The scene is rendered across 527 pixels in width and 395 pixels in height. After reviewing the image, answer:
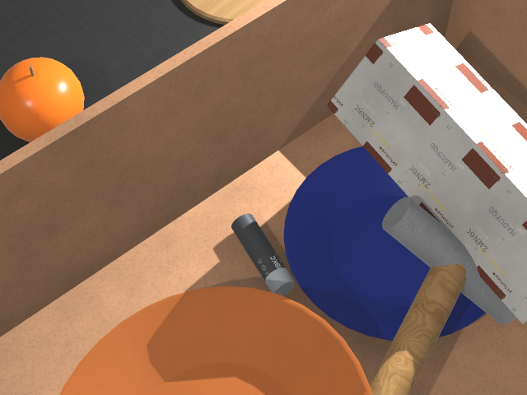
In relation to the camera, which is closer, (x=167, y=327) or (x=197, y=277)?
(x=167, y=327)

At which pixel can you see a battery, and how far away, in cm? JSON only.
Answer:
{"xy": [263, 254], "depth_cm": 73.9}

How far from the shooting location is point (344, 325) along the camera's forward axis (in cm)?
70.5

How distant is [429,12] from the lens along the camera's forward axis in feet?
2.69

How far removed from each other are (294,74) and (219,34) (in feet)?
0.34

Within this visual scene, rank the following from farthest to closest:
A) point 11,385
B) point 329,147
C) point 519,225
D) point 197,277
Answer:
point 329,147
point 197,277
point 11,385
point 519,225

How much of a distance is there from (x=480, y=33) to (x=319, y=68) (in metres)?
0.15

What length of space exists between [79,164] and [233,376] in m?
0.17

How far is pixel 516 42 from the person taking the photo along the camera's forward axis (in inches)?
31.48

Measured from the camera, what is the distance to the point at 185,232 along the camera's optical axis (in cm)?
77.0

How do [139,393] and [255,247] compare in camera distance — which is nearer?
[139,393]

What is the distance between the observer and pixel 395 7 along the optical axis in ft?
2.55

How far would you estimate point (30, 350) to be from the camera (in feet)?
2.35

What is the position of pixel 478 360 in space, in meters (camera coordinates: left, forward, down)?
(-0.150, 0.715, 0.113)

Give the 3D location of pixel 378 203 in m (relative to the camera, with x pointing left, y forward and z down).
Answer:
(-0.087, 0.780, 0.005)

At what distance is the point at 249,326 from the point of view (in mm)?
680

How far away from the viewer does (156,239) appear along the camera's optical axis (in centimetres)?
76.7

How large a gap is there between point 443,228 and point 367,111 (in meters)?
0.10
